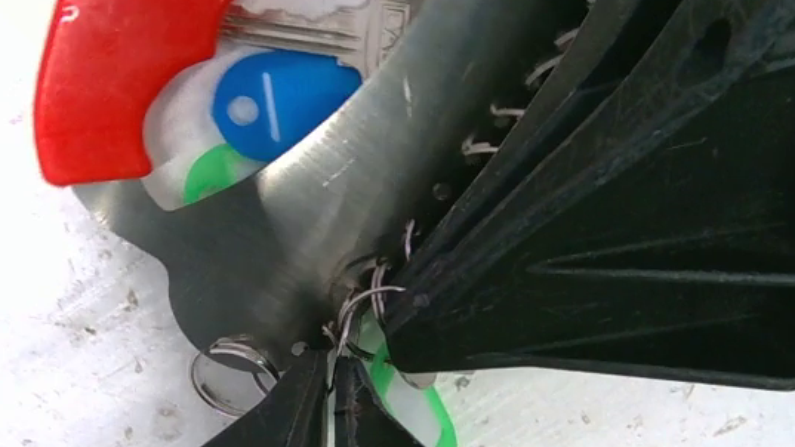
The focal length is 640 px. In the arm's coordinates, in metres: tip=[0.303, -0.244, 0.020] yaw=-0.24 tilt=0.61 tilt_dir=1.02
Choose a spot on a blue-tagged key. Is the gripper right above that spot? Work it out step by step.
Blue-tagged key: at (282, 89)
Going straight down, the gripper lands at: (327, 354)
Offset right in the picture: about -0.009 m
Offset up in the picture: about 0.062 m
Picture right, in the arm's axes = (cos(yaw), sin(yaw)) = (cos(-0.24), sin(-0.24)) = (0.971, -0.238)
Picture up, in the arm's axes = (-sin(yaw), cos(yaw)) = (0.238, 0.971)
Move = offset right * picture right + offset up * picture up = -0.009 * (0.971, -0.238) + 0.062 * (0.238, 0.971) = (0.006, 0.062) m
Goal = tip + move = (0.303, -0.244) + (0.006, 0.062) = (0.309, -0.182) m
Distance to move = sqrt(0.006^2 + 0.062^2) = 0.062 m
Lined up (within 0.02 m)? 0.062 >= 0.02, so no
